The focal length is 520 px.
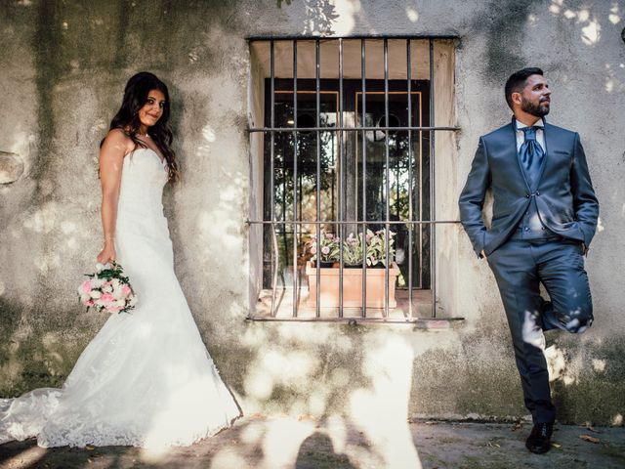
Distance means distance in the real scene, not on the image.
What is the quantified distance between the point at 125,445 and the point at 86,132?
7.67ft

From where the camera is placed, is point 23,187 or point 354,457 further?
point 23,187

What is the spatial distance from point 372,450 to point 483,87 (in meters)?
2.73

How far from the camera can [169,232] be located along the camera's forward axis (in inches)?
157

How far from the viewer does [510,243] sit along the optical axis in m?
3.41

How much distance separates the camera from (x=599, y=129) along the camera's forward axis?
386cm

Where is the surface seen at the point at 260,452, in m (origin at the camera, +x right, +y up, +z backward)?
(-0.34, -1.40, -3.33)

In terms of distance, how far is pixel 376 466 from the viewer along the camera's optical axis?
3154 mm

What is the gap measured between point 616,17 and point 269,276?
3944 millimetres

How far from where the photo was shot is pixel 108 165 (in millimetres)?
3504

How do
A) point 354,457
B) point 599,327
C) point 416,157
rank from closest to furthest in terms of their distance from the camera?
point 354,457 → point 599,327 → point 416,157

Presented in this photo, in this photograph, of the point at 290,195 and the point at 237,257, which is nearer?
the point at 237,257

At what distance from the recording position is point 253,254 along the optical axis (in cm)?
436

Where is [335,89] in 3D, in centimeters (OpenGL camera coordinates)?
(25, 159, -569)

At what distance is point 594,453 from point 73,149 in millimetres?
4298

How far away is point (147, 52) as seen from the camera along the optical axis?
4020 millimetres

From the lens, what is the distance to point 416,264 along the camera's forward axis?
19.4 ft

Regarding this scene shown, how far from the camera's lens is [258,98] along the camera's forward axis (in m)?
4.88

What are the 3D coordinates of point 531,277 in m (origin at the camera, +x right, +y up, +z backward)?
(1.43, -0.28, -3.38)

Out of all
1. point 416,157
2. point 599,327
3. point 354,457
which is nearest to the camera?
point 354,457

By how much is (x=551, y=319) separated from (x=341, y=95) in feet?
7.26

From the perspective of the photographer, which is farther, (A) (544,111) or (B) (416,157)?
(B) (416,157)

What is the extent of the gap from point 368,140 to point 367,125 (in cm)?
17
